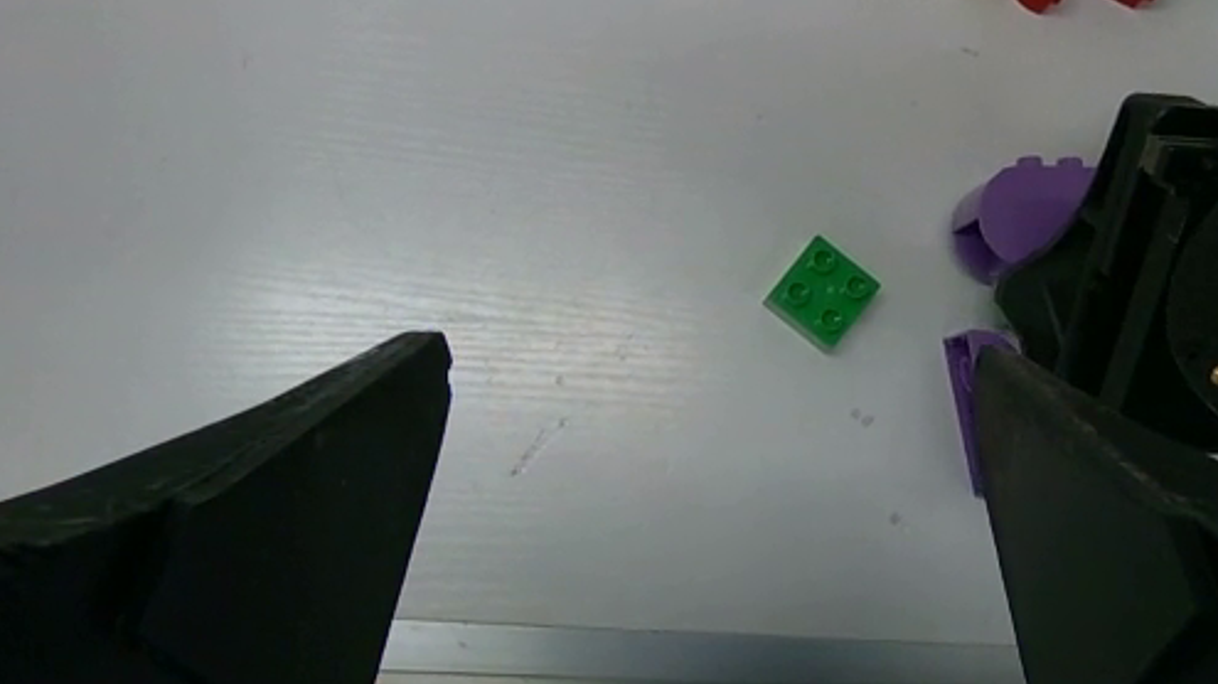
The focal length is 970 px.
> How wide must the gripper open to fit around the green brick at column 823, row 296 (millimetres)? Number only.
31
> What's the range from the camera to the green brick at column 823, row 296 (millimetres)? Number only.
365
